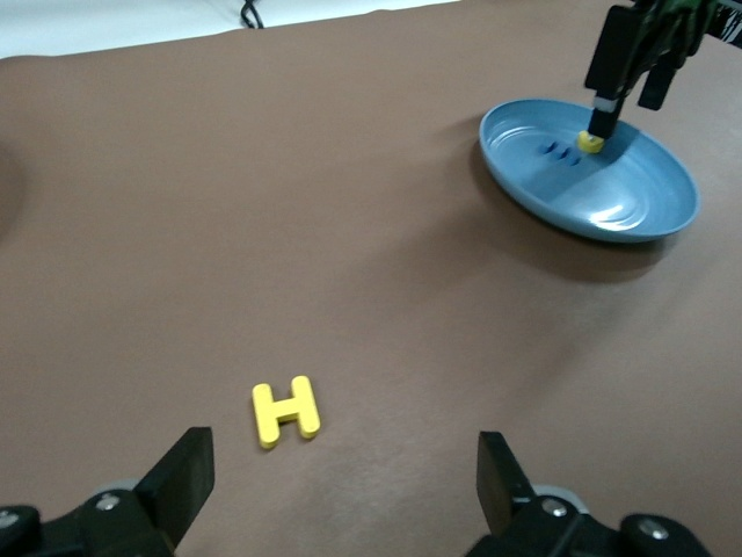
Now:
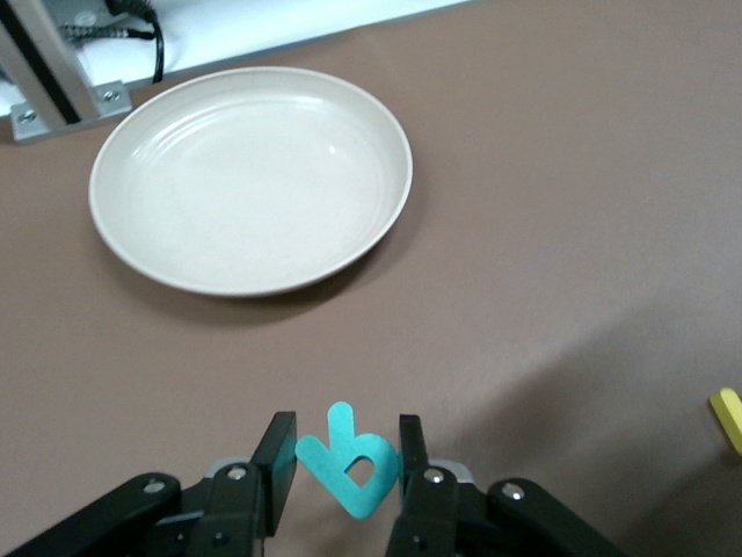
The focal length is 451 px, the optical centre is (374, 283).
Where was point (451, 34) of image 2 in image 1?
[128, 66]
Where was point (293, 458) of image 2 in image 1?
on the gripper
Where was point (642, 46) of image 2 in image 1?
[320, 80]
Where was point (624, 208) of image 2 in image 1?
[240, 219]
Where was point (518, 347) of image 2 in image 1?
[54, 365]
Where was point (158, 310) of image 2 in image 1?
out of view
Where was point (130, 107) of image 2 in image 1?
out of view
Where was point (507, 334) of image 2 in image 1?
[45, 353]
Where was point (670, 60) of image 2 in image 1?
[342, 91]
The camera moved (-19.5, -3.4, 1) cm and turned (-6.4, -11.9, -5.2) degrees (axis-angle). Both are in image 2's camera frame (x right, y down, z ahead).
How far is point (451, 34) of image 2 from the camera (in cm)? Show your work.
Match in image 1: (128, 66)
Lens distortion: small
With the camera's turn undone = (128, 66) rotated by (6.4, 11.9, 5.2) degrees = (249, 4)
Disparity in x = 249 - 451 = -202 px
Pixels from centre = 249 - 374 = -125 px
Depth = (focal length * move right - pixels from centre * move ahead) / disparity = (451 * (-19.5) - (-125) * 1) / (-202) = (-8794.5 - (-125)) / (-202) = -8669.5 / (-202) = 42.9 cm
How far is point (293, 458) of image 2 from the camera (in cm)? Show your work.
Match in image 1: it moves with the camera, so can't triangulate
Depth by eye ~ 15.4 cm
